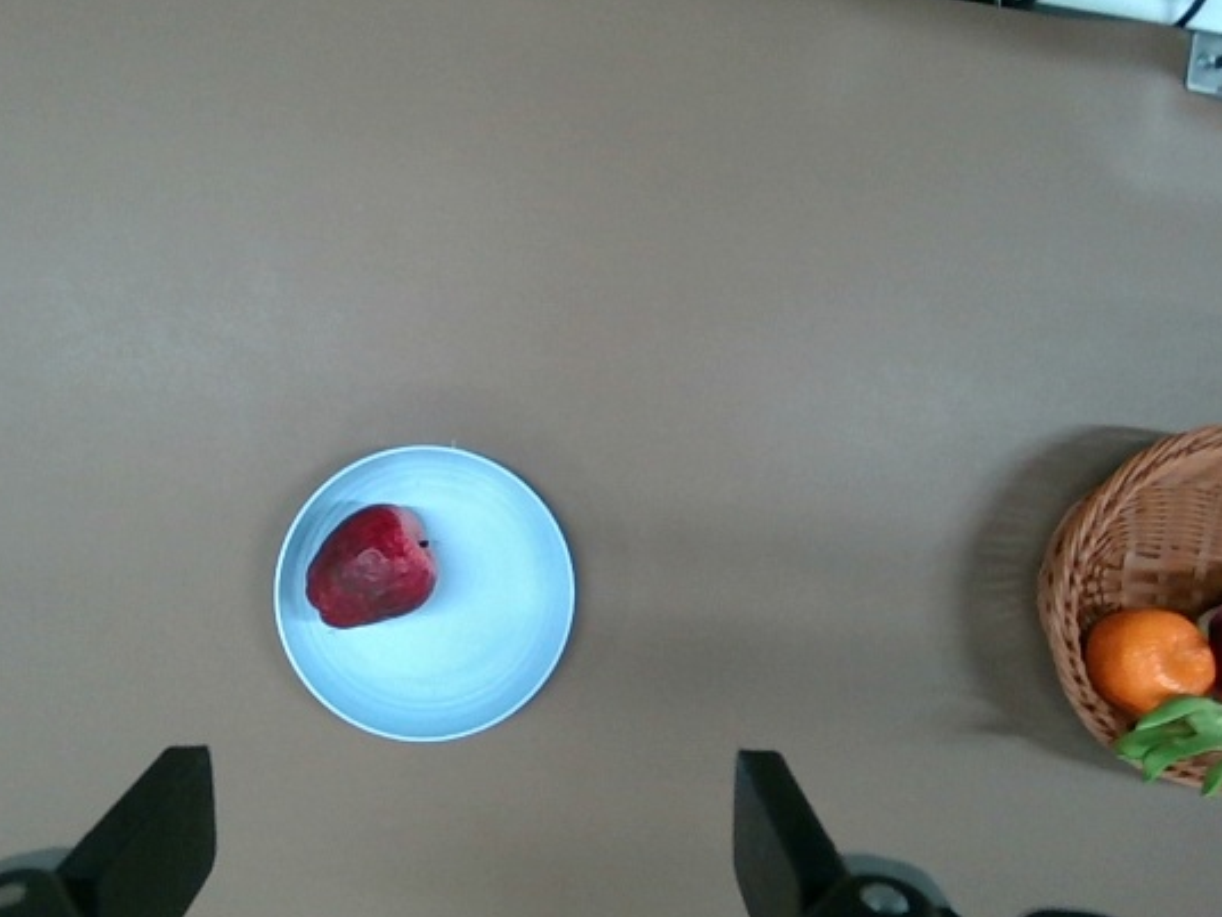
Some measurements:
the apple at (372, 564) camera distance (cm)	53.4
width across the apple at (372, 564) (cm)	8.2
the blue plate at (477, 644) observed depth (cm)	60.4
